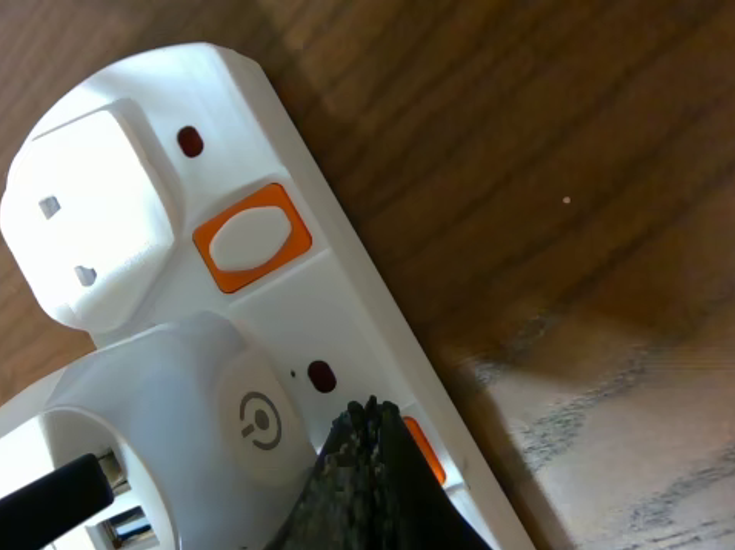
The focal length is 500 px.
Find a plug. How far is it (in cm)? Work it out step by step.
Pixel: (86, 229)
Endpoints: (42, 136), (135, 310)
Size in pixels = √((135 − 42)² + (310 − 136)²) = 197 px
True size ≈ 4.5 cm
Distance = focal length × true size ÷ size in pixels = 500 × 4.5 ÷ 197 = 11.4 cm
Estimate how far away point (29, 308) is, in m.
0.168
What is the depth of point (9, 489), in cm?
8.8
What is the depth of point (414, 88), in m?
0.109
